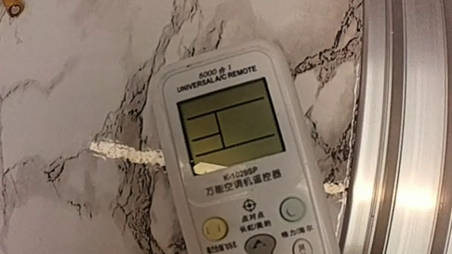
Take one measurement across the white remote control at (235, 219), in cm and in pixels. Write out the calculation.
True span ≈ 5.4 cm
Edges: (182, 233), (324, 196)
Span in pixels = √((324 − 182)² + (233 − 196)²) = 147 px
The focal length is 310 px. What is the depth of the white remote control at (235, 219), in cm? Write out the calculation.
Distance = focal length × true span ÷ span in pixels = 310 × 5.4 ÷ 147 = 11.4 cm
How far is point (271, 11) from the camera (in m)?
0.125
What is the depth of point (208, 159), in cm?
11.5
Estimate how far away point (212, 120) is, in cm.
11.7
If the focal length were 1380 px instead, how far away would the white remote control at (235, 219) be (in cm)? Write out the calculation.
Distance = focal length × true span ÷ span in pixels = 1380 × 5.4 ÷ 147 = 50.7 cm
